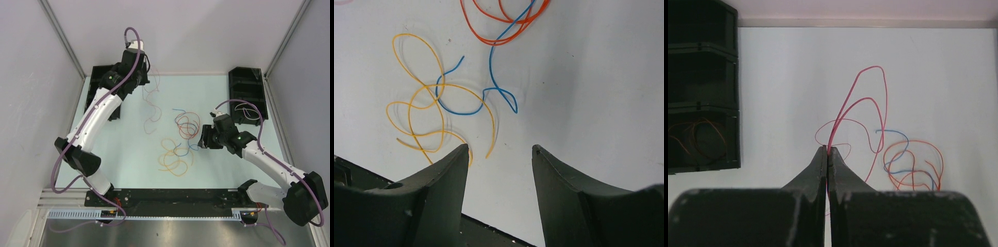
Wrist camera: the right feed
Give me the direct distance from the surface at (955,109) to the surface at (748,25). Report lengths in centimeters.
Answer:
I get 54.2 centimeters.
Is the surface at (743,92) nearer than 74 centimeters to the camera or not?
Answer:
yes
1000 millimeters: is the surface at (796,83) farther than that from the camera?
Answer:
no
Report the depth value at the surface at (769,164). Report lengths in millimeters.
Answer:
Approximately 464 millimeters.
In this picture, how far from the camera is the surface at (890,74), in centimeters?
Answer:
Close to 52.2 centimeters.
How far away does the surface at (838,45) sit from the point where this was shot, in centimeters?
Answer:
52.8 centimeters, roughly.
